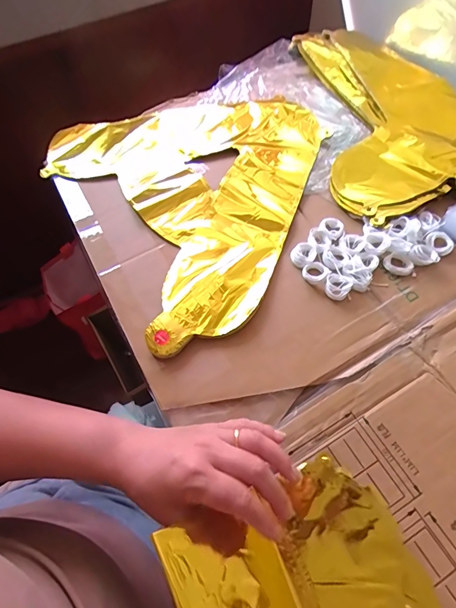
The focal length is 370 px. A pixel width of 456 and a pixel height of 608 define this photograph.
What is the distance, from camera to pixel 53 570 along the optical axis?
0.951 ft

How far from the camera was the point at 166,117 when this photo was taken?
1.847ft

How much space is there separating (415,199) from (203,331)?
30.0 centimetres

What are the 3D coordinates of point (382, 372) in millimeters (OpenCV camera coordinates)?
(150, 67, 359)

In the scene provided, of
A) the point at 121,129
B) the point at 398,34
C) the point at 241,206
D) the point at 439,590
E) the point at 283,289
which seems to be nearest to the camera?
the point at 439,590

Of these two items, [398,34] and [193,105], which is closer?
[193,105]

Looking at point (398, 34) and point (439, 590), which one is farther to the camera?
point (398, 34)

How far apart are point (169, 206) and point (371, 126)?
0.322 meters

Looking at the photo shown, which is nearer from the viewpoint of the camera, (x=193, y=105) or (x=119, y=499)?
(x=119, y=499)

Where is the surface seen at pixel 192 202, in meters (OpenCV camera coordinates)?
(-0.045, -0.128, 0.468)

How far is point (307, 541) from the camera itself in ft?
0.962

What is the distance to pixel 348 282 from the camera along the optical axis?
396 mm

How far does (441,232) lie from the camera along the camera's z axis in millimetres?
428

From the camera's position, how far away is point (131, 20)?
79.9 cm

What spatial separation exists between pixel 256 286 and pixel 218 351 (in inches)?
3.08

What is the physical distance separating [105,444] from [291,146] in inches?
17.10

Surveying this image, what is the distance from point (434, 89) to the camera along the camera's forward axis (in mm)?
583

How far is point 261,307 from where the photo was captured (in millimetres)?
392

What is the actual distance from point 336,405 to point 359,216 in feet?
0.760

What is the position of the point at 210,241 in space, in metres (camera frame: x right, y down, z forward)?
(-0.021, -0.075, 0.441)

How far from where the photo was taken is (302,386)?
358mm

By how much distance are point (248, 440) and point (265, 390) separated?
70mm

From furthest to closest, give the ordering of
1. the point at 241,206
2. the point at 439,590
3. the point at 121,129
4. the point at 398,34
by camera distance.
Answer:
the point at 398,34 > the point at 121,129 > the point at 241,206 > the point at 439,590
